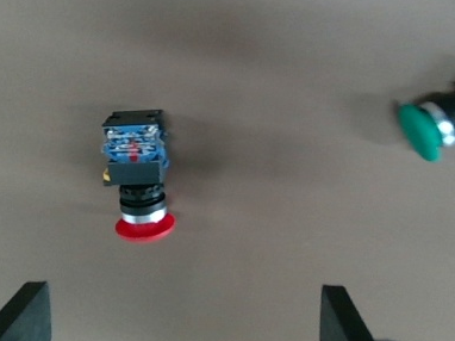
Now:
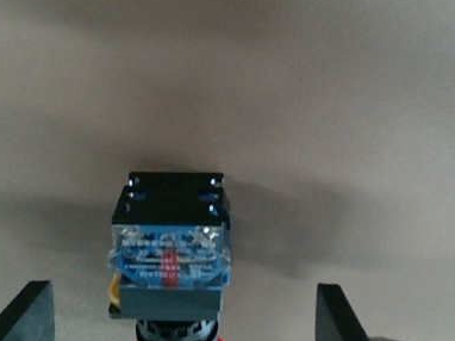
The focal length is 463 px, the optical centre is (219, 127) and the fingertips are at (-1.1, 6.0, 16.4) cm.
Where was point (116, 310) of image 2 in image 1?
[107, 182]
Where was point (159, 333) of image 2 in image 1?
[130, 193]
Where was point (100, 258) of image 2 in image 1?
[99, 166]
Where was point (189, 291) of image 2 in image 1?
[143, 163]
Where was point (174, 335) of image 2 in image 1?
[138, 193]
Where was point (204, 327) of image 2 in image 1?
[155, 191]
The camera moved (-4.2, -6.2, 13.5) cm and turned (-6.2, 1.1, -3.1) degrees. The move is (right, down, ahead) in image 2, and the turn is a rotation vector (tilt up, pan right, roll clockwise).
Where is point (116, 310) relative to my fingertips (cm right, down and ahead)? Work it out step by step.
Match in image 1: (107, 182)
Lens distortion: small
With the camera's turn undone = (107, 182) rotated by (6.2, -1.1, 3.1) degrees = (97, 125)
Shift in y = 125 − 310 = -185 px
Pixels from centre = 125 − 127 = -2 px
Depth = (focal length × move down − pixels from centre × move ahead) ÷ shift = (463 × (-6.2) − (-2) × 13.5) ÷ (-185) = (-2870.6 − (-27)) ÷ (-185) = -2843.6 ÷ (-185) = 15.4 cm
Right of the camera = (x − centre x) × depth ÷ focal length = (116 − 219) × 15.4 ÷ 463 = -3.4 cm
Down from the camera = (y − centre y) × depth ÷ focal length = (310 − 127) × 15.4 ÷ 463 = 6.1 cm
Offset = (right, down, depth) − fingertips = (-3.4, 6.1, 15.4) − (-1.1, 6.0, 16.4) = (-2.3, 0.1, -1.0) cm
Between the fingers? maybe
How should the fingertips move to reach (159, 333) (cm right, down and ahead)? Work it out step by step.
Match in image 1: (130, 193)
Lens distortion: small
With the camera's turn undone = (130, 193) rotated by (6.2, -1.1, 3.1) degrees = (120, 138)
Shift in y = 138 − 333 = -195 px
Pixels from centre = 138 − 127 = 11 px
Depth = (focal length × move down − pixels from centre × move ahead) ÷ shift = (463 × (-6.2) − 11 × 13.5) ÷ (-195) = (-2870.6 − 148.5) ÷ (-195) = -3019.1 ÷ (-195) = 15.5 cm
Right of the camera = (x − centre x) × depth ÷ focal length = (159 − 219) × 15.5 ÷ 463 = -2.0 cm
Down from the camera = (y − centre y) × depth ÷ focal length = (333 − 127) × 15.5 ÷ 463 = 6.9 cm
Offset = (right, down, depth) − fingertips = (-2.0, 6.9, 15.5) − (-1.1, 6.0, 16.4) = (-0.9, 0.9, -0.9) cm
Between the fingers? yes
